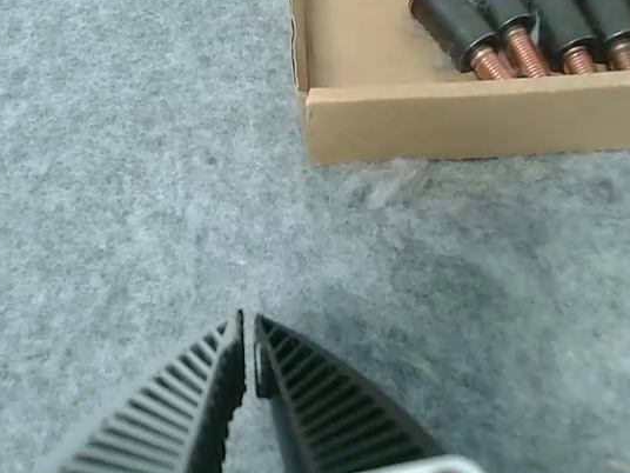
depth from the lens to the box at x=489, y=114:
17.0 cm.
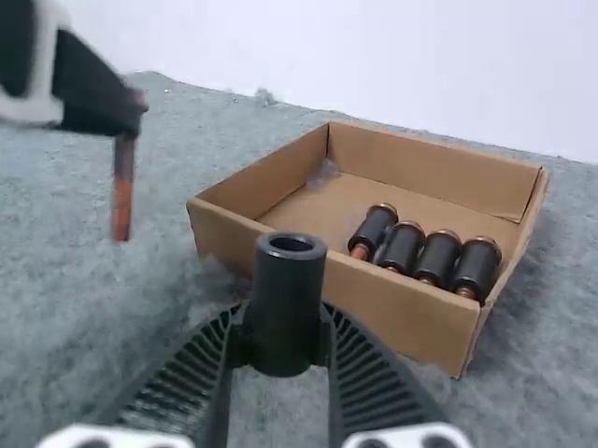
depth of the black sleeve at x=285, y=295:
9.9 cm.
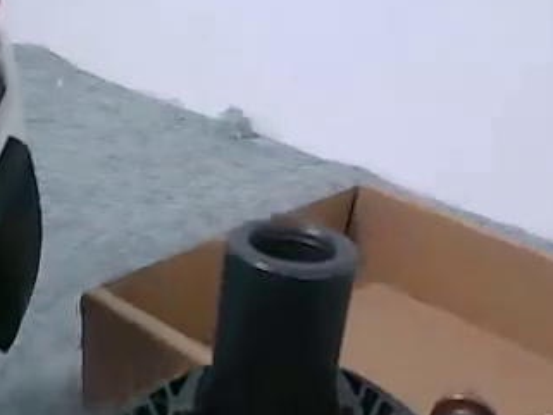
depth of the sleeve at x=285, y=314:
10.0 cm.
